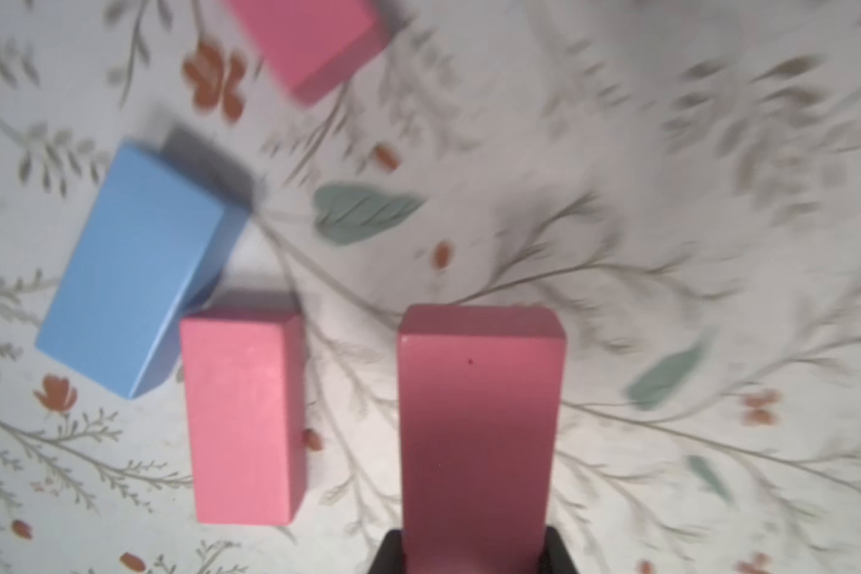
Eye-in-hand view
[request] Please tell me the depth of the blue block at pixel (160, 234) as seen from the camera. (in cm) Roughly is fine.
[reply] 11 centimetres
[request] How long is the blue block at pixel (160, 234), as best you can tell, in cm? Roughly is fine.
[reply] 6 centimetres
